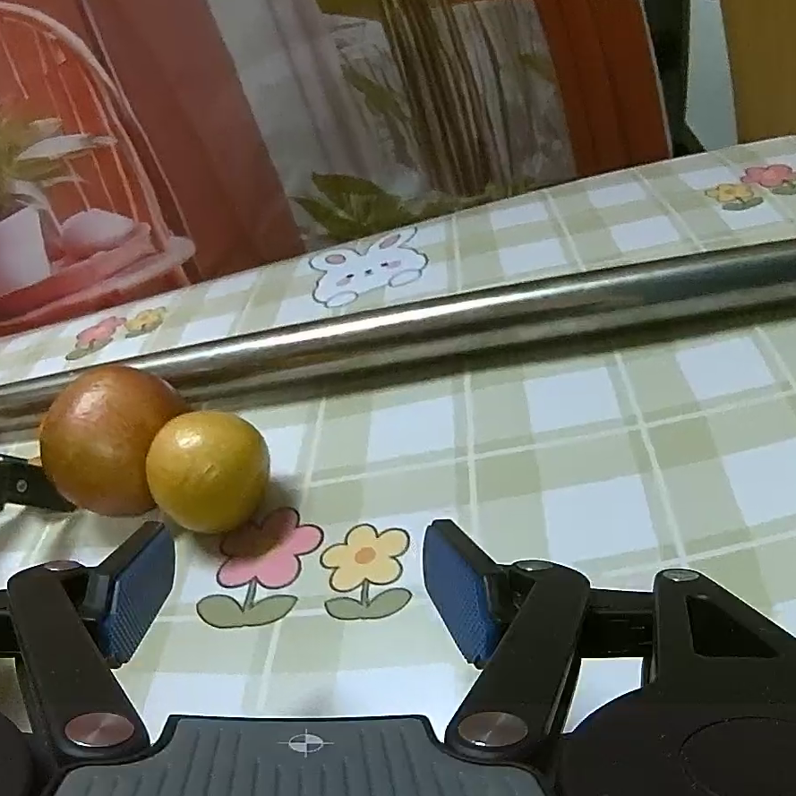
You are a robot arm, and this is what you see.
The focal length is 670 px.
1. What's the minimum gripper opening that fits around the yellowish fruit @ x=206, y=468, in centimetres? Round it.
5cm
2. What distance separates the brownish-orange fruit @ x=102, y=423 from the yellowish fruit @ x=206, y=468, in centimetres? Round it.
5cm
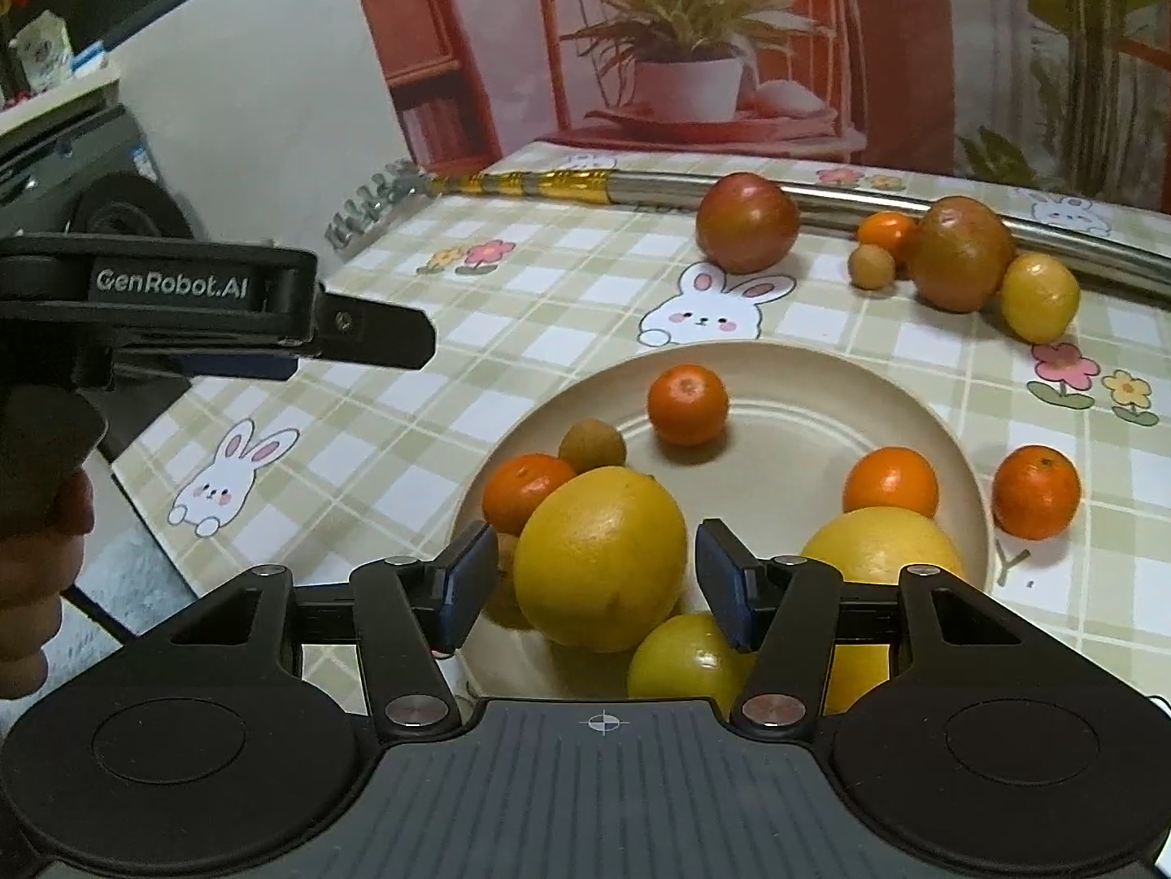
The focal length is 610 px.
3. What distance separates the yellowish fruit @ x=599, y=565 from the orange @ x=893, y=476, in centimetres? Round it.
11cm
